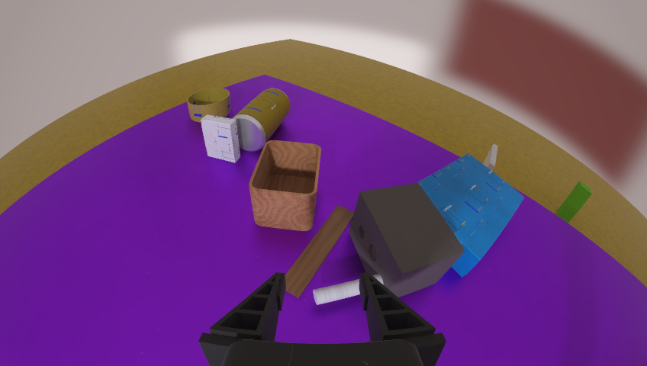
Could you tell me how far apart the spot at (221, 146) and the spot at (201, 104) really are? 8.7 inches.
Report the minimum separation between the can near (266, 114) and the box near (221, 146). 0.5 inches.
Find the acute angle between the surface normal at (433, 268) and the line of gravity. 90 degrees.
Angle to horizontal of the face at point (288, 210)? 90 degrees.
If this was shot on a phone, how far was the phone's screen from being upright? 42 degrees.
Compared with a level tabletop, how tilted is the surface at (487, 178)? 0 degrees.
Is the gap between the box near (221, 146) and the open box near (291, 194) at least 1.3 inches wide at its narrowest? Yes.
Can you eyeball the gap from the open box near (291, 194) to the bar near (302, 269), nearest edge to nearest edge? 0.4 inches.
